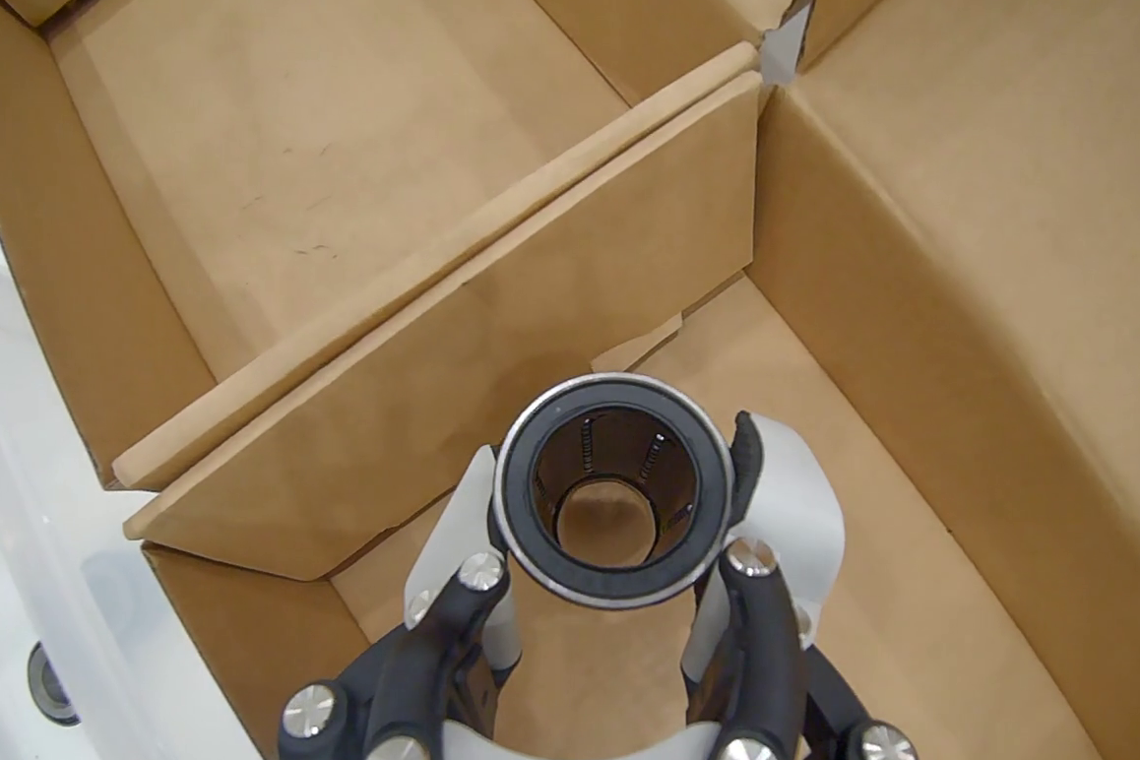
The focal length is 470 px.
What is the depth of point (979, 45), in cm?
9.6
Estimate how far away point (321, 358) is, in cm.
11.7
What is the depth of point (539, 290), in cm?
13.1
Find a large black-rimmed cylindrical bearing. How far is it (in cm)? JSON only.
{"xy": [625, 427], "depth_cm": 10.9}
